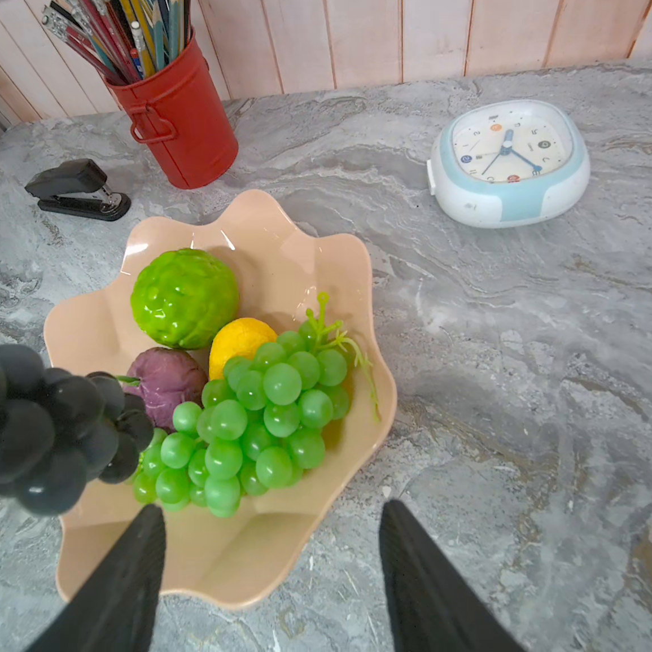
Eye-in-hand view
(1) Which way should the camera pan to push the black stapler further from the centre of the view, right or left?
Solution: right
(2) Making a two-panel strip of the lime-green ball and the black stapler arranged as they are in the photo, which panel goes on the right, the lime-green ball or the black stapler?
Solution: the lime-green ball
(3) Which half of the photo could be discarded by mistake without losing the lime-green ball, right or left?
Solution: right
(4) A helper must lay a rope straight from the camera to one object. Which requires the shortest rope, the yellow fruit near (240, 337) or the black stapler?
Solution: the yellow fruit
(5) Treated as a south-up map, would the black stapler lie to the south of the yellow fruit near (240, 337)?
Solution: yes
